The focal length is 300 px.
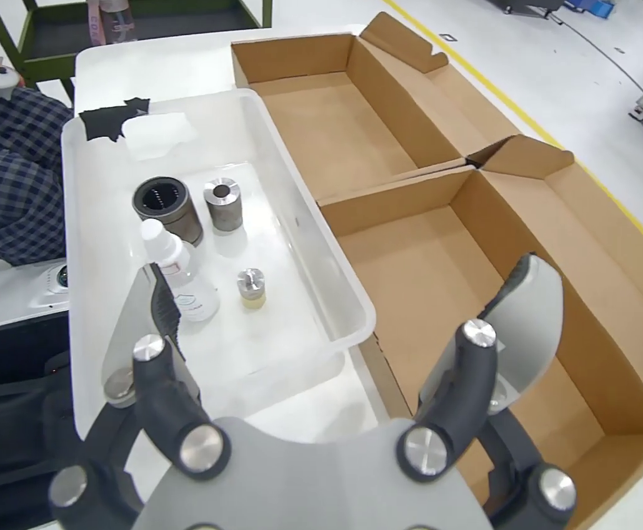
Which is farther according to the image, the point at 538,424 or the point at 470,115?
the point at 470,115

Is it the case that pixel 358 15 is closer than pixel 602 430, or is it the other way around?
pixel 602 430

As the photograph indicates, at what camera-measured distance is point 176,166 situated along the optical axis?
35.7 centimetres

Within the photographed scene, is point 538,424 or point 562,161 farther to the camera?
point 562,161

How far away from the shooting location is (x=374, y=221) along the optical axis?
367 millimetres

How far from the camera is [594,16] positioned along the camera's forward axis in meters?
3.54

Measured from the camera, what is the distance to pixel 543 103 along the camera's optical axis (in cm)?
187.3

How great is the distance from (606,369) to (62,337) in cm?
80.3

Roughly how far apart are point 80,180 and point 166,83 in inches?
11.79

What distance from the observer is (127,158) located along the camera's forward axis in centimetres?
32.0

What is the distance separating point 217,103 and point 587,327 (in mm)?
451

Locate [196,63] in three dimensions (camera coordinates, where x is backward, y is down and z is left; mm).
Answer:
(-496, -354, 224)

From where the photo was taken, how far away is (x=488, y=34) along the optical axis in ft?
7.64

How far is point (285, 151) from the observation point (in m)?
0.29

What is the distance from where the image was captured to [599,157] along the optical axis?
1.67 m

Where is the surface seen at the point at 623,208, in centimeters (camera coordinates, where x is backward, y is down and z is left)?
(-146.3, -29.8, -162.0)

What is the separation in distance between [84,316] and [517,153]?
0.48m
